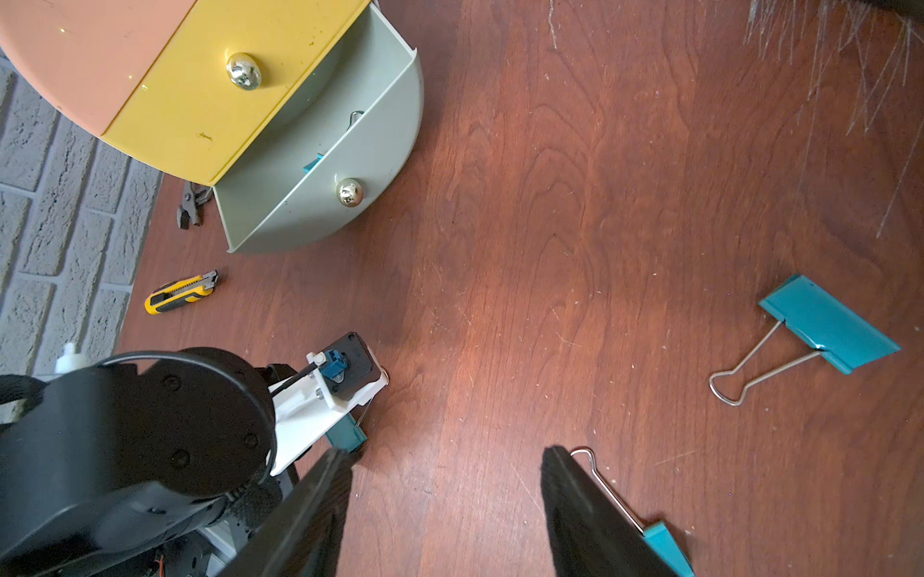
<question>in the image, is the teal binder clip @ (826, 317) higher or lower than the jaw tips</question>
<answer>higher</answer>
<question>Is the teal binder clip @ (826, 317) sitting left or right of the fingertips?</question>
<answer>right</answer>
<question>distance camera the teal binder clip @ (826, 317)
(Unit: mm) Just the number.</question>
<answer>186</answer>
